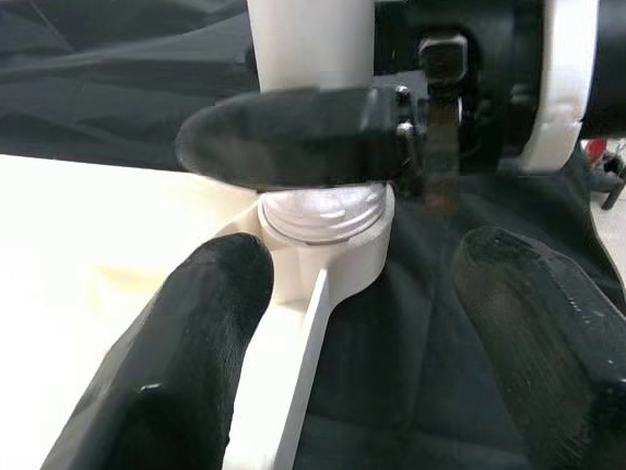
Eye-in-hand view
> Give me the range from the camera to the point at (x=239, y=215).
20.8 cm.
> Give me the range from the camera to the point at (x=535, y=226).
23.6 cm.
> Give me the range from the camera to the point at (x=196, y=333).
6.4 cm.
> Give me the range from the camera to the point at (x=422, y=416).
17.4 cm.
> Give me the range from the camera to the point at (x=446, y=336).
19.5 cm.
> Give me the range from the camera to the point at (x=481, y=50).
10.4 cm.
